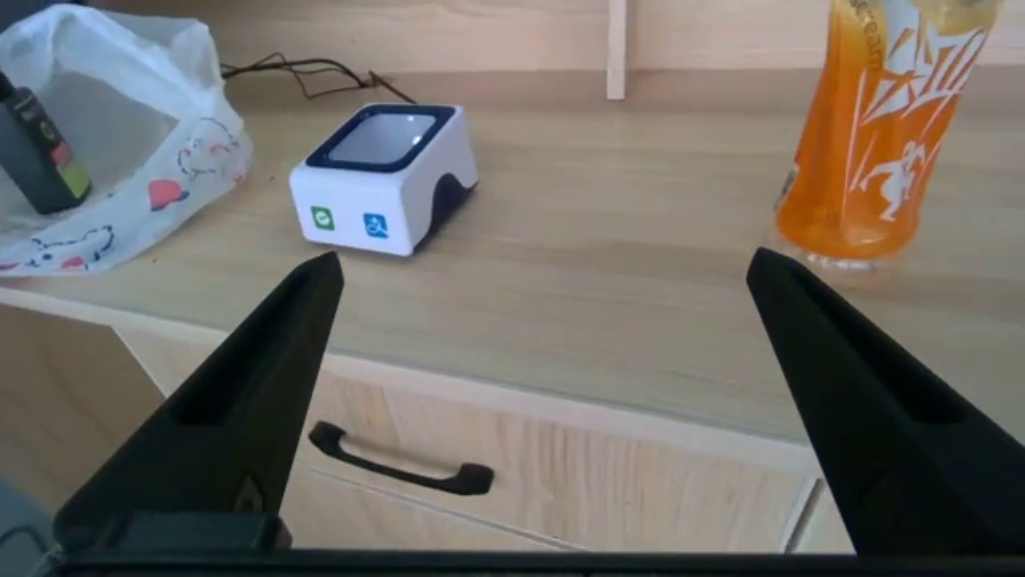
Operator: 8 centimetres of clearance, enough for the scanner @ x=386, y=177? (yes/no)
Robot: no
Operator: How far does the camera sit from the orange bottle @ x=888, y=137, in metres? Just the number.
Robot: 0.239
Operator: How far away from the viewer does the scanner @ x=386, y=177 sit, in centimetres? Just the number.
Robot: 33.5
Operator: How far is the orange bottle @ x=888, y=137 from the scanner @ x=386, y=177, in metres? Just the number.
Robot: 0.270
